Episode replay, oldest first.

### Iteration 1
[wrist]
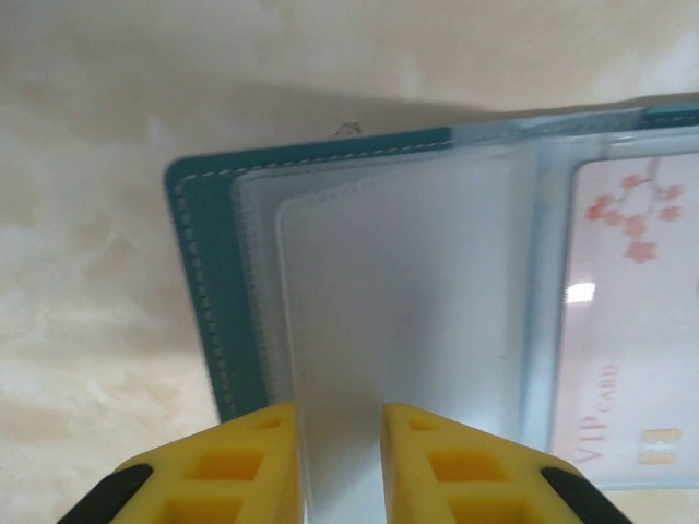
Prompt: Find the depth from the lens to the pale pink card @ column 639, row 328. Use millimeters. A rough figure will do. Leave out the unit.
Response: 100

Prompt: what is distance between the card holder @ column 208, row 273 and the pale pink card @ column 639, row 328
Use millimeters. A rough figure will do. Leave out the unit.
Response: 103


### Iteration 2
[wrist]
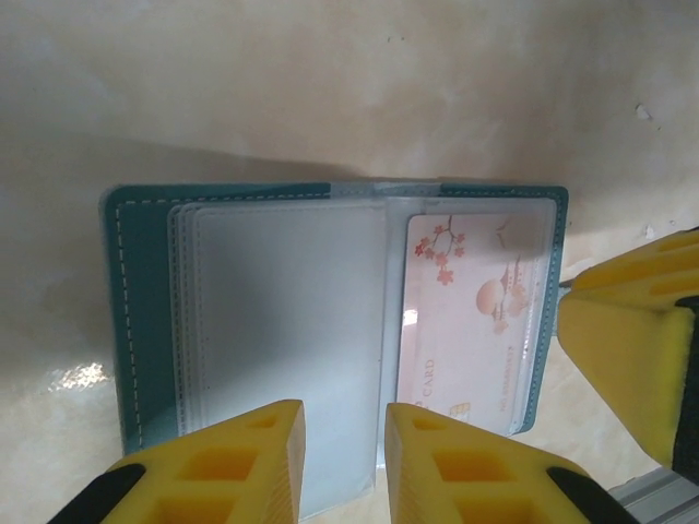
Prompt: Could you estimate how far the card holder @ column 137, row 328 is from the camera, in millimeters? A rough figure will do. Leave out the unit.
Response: 107


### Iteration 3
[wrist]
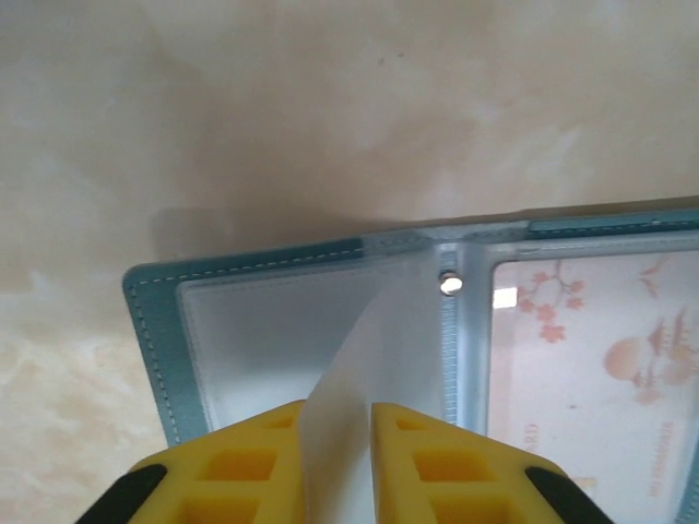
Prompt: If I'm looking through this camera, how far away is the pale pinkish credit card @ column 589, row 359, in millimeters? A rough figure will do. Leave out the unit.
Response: 112

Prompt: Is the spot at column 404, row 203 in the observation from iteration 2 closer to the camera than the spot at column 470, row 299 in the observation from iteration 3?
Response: no

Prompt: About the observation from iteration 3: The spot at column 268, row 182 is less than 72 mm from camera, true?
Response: no


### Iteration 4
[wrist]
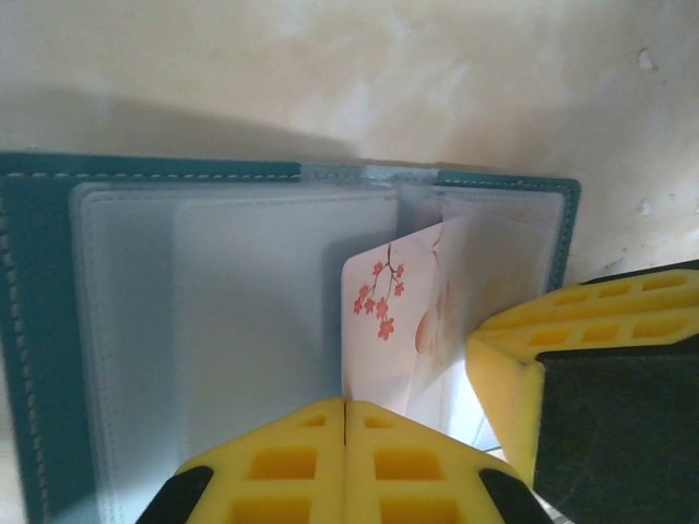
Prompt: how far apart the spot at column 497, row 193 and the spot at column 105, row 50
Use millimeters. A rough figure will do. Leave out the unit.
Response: 107

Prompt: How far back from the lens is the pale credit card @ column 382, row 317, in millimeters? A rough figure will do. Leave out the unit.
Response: 110

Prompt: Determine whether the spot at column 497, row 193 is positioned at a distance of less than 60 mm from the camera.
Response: no

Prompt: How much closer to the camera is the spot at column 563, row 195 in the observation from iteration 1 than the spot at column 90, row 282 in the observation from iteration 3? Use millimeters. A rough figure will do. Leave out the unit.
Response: 26

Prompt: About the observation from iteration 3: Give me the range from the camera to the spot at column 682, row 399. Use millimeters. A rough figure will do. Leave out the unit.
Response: 116

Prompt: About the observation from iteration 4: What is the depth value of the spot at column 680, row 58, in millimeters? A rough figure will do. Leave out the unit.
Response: 149

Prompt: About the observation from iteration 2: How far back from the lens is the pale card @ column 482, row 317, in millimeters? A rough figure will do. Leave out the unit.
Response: 152

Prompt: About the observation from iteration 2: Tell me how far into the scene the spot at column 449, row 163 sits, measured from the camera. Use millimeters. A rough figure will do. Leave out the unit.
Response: 143

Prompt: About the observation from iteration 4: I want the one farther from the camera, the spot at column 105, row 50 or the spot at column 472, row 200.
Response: spot at column 472, row 200

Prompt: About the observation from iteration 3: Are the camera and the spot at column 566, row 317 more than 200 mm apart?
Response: no

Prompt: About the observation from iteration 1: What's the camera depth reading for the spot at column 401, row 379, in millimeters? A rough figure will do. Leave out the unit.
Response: 107

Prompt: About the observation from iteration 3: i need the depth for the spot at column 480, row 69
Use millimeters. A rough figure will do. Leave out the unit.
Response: 98

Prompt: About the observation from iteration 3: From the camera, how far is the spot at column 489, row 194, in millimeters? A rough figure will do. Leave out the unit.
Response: 107

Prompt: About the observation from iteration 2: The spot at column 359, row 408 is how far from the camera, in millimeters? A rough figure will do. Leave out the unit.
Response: 133

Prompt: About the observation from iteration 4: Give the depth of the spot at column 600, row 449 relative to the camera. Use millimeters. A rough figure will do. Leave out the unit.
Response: 90

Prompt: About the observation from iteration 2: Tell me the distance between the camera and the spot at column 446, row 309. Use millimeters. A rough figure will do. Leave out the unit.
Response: 144

